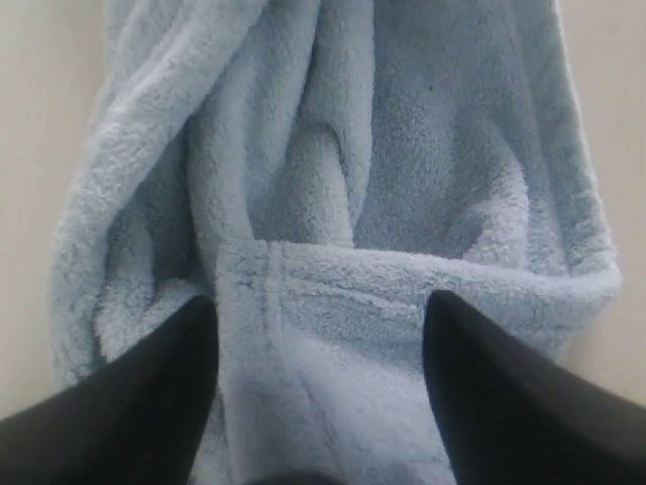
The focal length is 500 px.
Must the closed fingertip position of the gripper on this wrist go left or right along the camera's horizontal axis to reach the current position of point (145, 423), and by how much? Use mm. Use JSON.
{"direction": "left", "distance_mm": 27}

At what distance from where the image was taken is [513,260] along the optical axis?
0.192 m

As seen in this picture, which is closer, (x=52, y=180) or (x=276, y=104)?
(x=276, y=104)

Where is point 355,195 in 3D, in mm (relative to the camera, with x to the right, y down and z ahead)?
(14, -10, 195)

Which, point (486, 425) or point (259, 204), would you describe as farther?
point (259, 204)

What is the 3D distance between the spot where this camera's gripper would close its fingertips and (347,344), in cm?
4.8

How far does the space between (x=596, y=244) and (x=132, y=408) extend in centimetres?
19.4

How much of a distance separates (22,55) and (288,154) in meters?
0.153

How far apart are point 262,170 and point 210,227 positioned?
1.24 inches

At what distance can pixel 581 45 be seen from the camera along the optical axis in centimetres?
26.3

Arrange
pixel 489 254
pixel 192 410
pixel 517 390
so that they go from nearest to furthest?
1. pixel 517 390
2. pixel 192 410
3. pixel 489 254

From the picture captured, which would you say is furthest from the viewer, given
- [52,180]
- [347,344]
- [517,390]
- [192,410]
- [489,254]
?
[52,180]

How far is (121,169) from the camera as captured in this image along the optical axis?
0.469 ft

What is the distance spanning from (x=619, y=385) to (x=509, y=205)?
0.086m

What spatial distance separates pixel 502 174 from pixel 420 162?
3.5cm

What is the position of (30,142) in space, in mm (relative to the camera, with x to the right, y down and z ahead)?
(-133, -35, 230)

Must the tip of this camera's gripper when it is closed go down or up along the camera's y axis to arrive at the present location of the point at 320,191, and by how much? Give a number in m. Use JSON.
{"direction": "up", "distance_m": 0.042}

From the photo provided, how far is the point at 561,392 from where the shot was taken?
7.3 cm

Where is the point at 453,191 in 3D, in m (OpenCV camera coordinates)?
(0.058, -0.012, 0.216)

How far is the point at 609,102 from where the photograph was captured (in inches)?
9.93

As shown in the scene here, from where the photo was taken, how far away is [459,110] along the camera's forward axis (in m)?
0.230

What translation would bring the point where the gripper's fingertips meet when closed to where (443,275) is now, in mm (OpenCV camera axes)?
(39, -13, 47)

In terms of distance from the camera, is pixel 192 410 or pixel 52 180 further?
pixel 52 180

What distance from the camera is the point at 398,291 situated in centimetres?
16.4

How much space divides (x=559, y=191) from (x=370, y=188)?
0.268 ft

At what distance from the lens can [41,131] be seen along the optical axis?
232 mm

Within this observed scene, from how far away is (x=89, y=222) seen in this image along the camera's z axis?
142 mm
